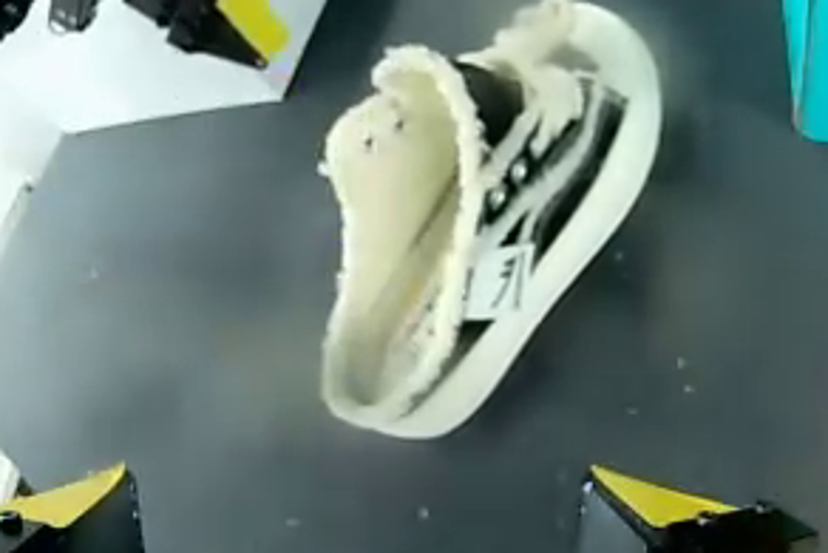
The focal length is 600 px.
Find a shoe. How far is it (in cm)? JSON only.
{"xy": [489, 165], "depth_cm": 23.8}
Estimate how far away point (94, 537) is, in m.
0.09
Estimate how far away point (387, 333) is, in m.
0.31
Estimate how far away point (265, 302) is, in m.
0.40
